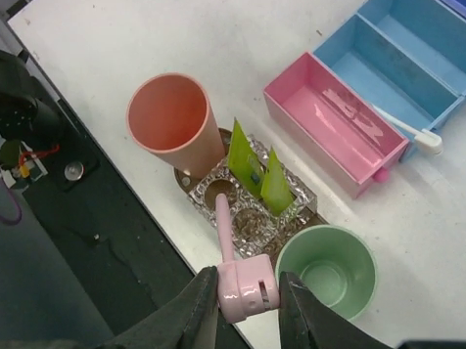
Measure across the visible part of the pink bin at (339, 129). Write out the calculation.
Actual span ~ 17.7 cm
Edge pixels: (281, 73), (387, 175)
Span in the image = sqrt((387 - 281)**2 + (175 - 73)**2) = 147 px
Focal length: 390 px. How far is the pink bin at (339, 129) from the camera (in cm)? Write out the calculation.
Distance from the camera = focal length * actual span / span in the image = 390 * 17.7 / 147 = 47.0 cm
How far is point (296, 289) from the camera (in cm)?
11.6
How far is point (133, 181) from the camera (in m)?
0.549
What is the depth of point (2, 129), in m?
0.485
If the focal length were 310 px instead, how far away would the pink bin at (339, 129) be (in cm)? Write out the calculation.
Distance from the camera = focal length * actual span / span in the image = 310 * 17.7 / 147 = 37.3 cm
